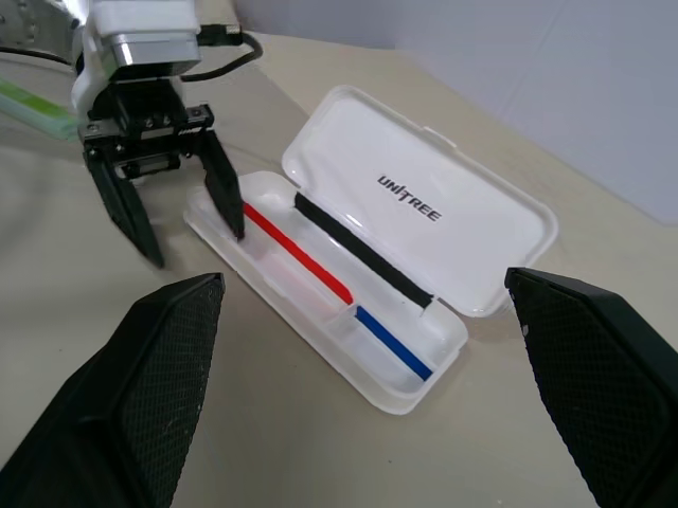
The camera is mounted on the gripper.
Where along the depth axis is the lime-green marker at <37, 109>, counting from the camera?
=> 12 inches.
Let me know the depth of point <387, 221>.
=> 11 inches.
Which lies at the greater depth: point <321, 212> or point <506, 165>?
=> Point <506, 165>.
